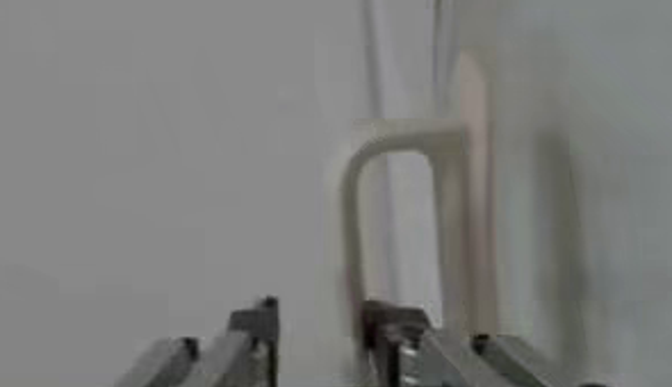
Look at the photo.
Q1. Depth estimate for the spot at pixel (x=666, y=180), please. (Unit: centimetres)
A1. It's 18.2 cm away.

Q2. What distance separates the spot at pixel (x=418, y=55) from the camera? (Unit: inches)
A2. Somewhere near 16.4 in.

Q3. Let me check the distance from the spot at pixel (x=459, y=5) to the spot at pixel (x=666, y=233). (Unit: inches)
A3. Looks like 6.5 in.

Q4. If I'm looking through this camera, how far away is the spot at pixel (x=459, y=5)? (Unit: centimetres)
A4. It's about 32.1 cm away.

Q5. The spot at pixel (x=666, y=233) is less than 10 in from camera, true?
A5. Yes.

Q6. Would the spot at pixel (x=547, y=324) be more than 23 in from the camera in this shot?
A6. No.

